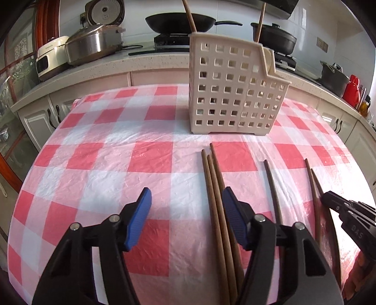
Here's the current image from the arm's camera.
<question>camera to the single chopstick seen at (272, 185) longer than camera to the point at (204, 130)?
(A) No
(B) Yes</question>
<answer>A</answer>
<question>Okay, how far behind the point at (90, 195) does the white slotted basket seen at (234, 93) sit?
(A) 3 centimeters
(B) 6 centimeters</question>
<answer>A</answer>
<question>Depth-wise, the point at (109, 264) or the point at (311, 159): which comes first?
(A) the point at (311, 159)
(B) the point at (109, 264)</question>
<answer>B</answer>
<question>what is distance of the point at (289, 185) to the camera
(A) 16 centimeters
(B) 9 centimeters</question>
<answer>A</answer>
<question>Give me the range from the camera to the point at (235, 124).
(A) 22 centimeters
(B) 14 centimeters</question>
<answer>A</answer>
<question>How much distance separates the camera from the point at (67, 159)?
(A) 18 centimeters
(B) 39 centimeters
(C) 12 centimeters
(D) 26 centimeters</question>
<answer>A</answer>
